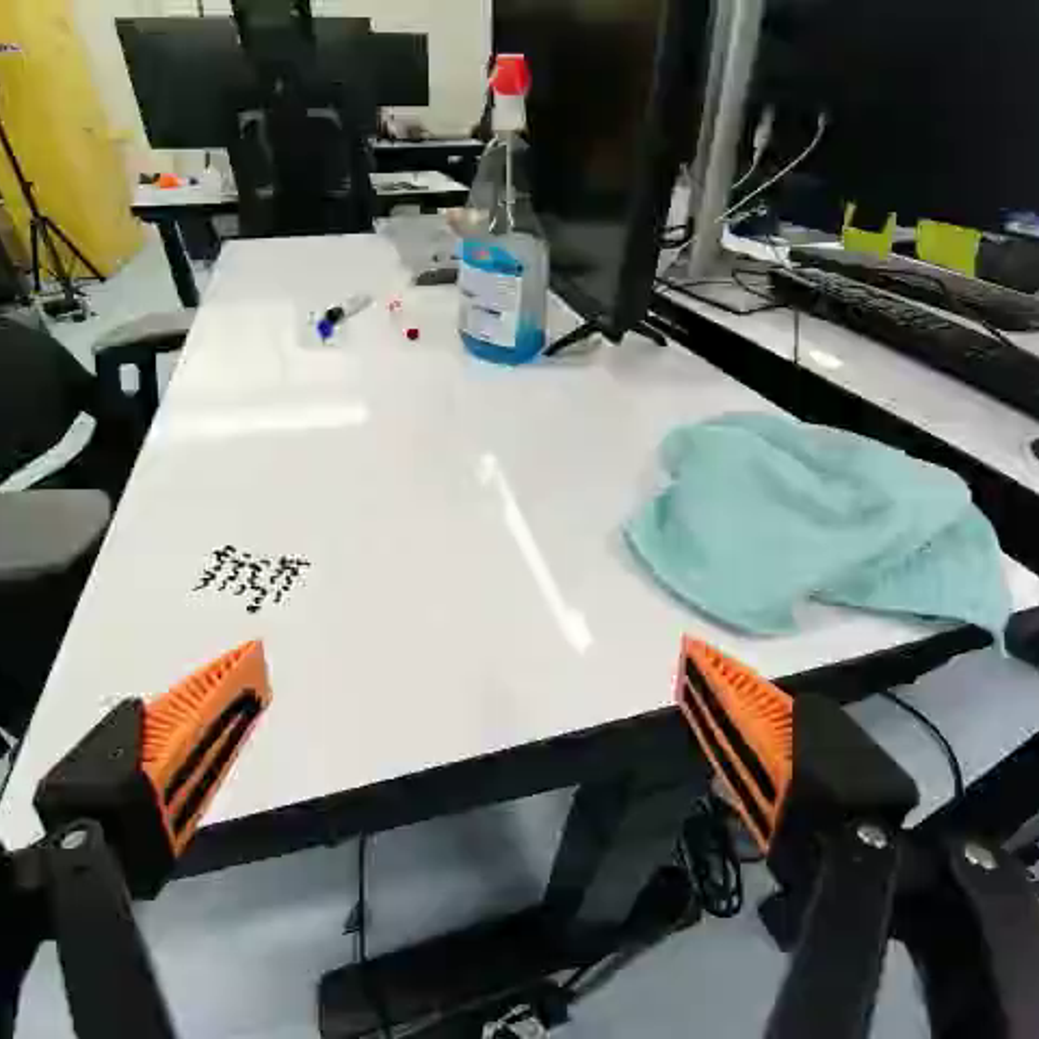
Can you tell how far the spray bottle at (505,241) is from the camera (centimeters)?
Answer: About 52.7 centimeters.
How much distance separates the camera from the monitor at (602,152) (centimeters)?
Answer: The depth is 49.6 centimeters.
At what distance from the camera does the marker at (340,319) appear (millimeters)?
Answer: Maybe 695 millimeters.
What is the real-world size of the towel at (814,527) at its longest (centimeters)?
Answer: Probably 22.7 centimeters.
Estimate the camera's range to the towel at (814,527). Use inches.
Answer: It's roughly 12.9 inches from the lens.
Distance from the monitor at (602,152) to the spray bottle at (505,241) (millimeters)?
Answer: Estimated: 119 millimeters.
